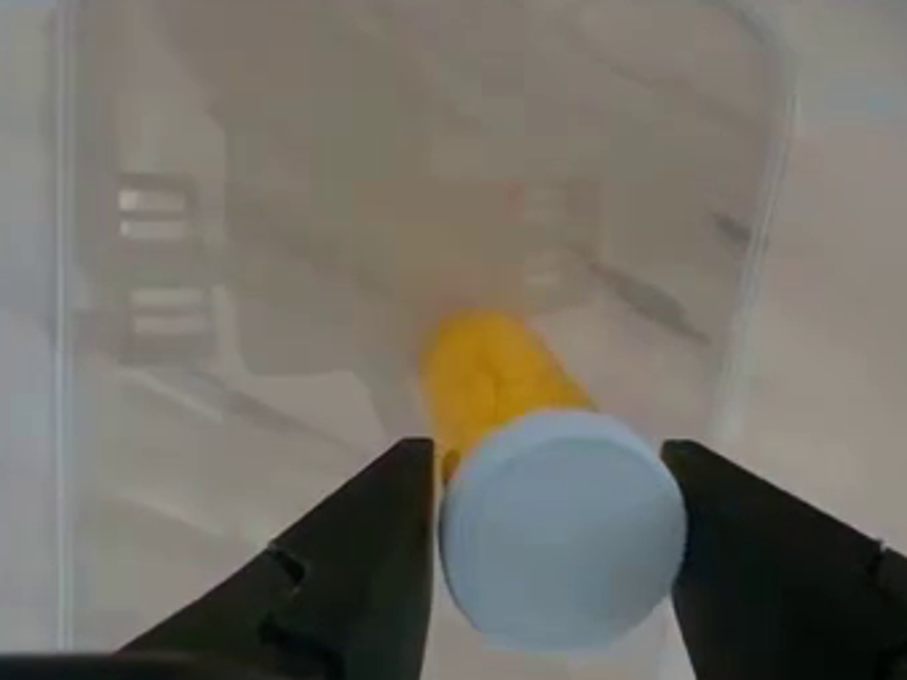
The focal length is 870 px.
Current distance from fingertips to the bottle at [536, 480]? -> approx 20 mm
